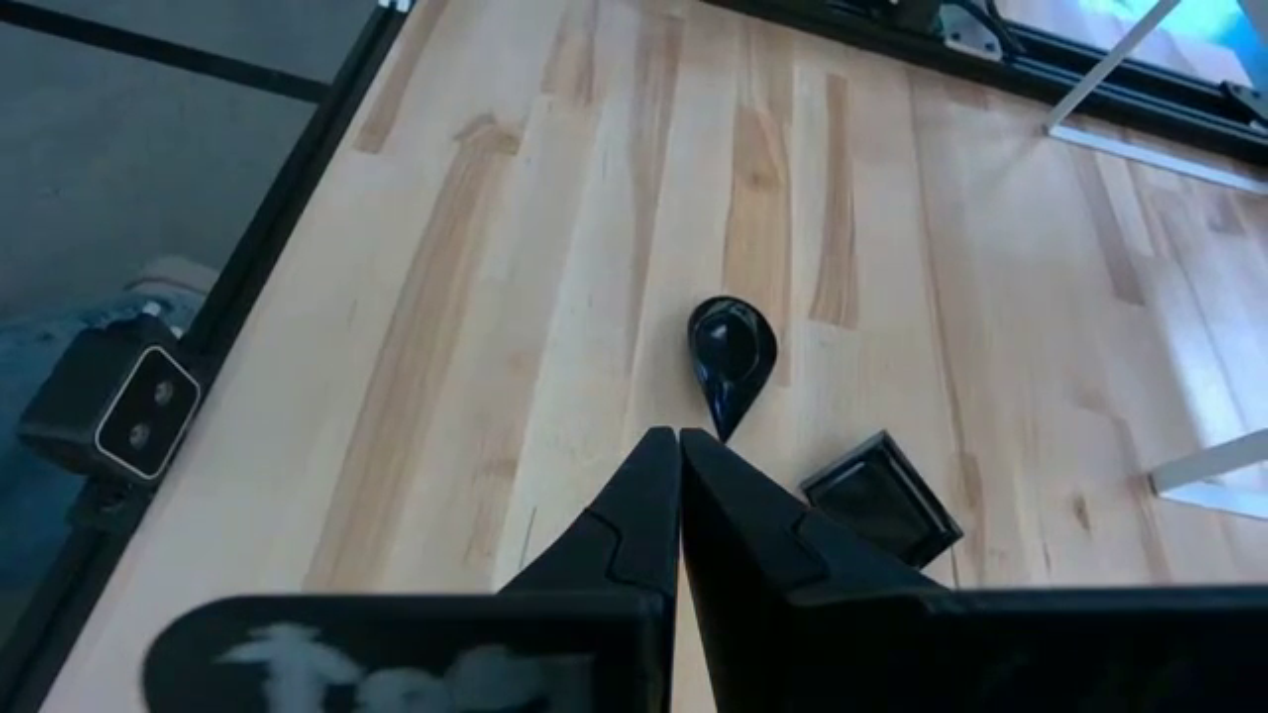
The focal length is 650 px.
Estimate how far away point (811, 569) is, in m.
0.06
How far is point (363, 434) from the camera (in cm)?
28.9
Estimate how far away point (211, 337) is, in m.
0.29
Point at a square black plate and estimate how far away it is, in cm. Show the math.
Location: (868, 492)
Opposite edges: (842, 458), (922, 564)
Apparent span = sqrt((922 - 842)^2 + (564 - 458)^2) = 133 px
Actual span: about 6.1 cm
Depth = focal length * actual span / apparent span = 650 * 6.1 / 133 = 29.8 cm
